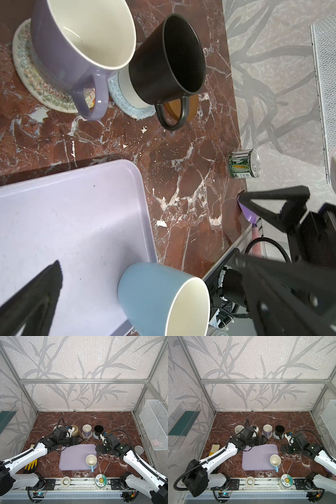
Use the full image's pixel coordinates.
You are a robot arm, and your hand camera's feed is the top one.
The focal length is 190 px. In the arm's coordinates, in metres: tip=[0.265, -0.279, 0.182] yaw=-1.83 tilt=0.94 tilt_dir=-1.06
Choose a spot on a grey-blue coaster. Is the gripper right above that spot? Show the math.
Grey-blue coaster: at (120, 96)
Where the gripper would land: (49, 230)
Error right in the image: about 0.086 m
Error up in the image: about 0.176 m
Image right, in the arm's axes = (cos(yaw), sin(yaw)) = (cos(-1.83), sin(-1.83)) = (-0.256, -0.967)
Image up, in the arm's axes = (-sin(yaw), cos(yaw)) = (0.967, -0.256)
Move = error right * image right + error up * image up = 0.086 * (-0.256, -0.967) + 0.176 * (0.967, -0.256) = (0.148, -0.128) m
Goal = tip + move = (0.265, -0.279) + (0.148, -0.128) = (0.413, -0.407) m
Distance to move = sqrt(0.148^2 + (-0.128)^2) = 0.196 m
Lined up (within 0.02 m)? 0.196 >= 0.02, so no
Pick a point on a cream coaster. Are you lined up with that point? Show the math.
Cream coaster: at (24, 67)
Where the gripper would land: (49, 230)
Error right in the image: about -0.037 m
Error up in the image: about 0.164 m
Image right, in the arm's axes = (cos(yaw), sin(yaw)) = (cos(-1.83), sin(-1.83)) = (-0.256, -0.967)
Image up, in the arm's axes = (-sin(yaw), cos(yaw)) = (0.967, -0.256)
Move = error right * image right + error up * image up = -0.037 * (-0.256, -0.967) + 0.164 * (0.967, -0.256) = (0.168, -0.006) m
Goal = tip + move = (0.265, -0.279) + (0.168, -0.006) = (0.433, -0.285) m
Distance to move = sqrt(0.168^2 + (-0.006)^2) = 0.168 m
Lined up (within 0.02 m)? 0.168 >= 0.02, so no
